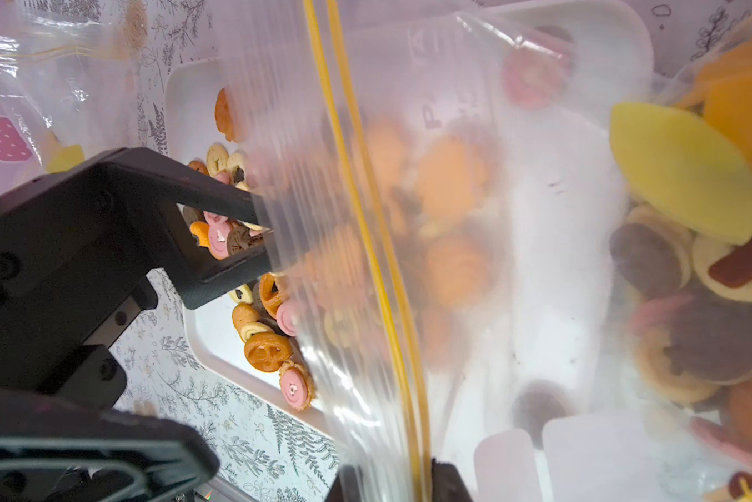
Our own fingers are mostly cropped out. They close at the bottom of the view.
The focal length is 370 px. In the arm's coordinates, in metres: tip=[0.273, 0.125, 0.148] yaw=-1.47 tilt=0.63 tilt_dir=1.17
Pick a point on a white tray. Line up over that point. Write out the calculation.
White tray: at (601, 23)
Spot straight below the gripper: (525, 340)
Offset right in the picture ~ 0.024 m
Offset up in the picture ~ 0.140 m
Picture right, in the arm's axes = (cos(yaw), sin(yaw)) = (cos(-1.47), sin(-1.47)) = (0.101, -0.995)
Picture up, in the arm's axes = (-sin(yaw), cos(yaw)) = (0.995, 0.101)
Move = offset right * picture right + offset up * picture up = 0.024 * (0.101, -0.995) + 0.140 * (0.995, 0.101) = (0.142, -0.010) m
New position = tip + move = (0.273, 0.125) + (0.142, -0.010) = (0.415, 0.115) m
Length of the move = sqrt(0.142**2 + (-0.010)**2) = 0.142 m
Lined up before the move (within 0.02 m)? 0.142 >= 0.02, so no
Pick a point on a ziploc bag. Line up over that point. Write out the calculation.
Ziploc bag: at (435, 180)
Spot straight below the gripper: (525, 340)
Offset right in the picture ~ -0.054 m
Offset up in the picture ~ 0.080 m
Picture right, in the arm's axes = (cos(yaw), sin(yaw)) = (cos(-1.47), sin(-1.47)) = (0.101, -0.995)
Picture up, in the arm's axes = (-sin(yaw), cos(yaw)) = (0.995, 0.101)
Move = offset right * picture right + offset up * picture up = -0.054 * (0.101, -0.995) + 0.080 * (0.995, 0.101) = (0.074, 0.062) m
New position = tip + move = (0.273, 0.125) + (0.074, 0.062) = (0.347, 0.187) m
Length of the move = sqrt(0.074**2 + 0.062**2) = 0.097 m
Lined up before the move (within 0.02 m)? 0.097 >= 0.02, so no
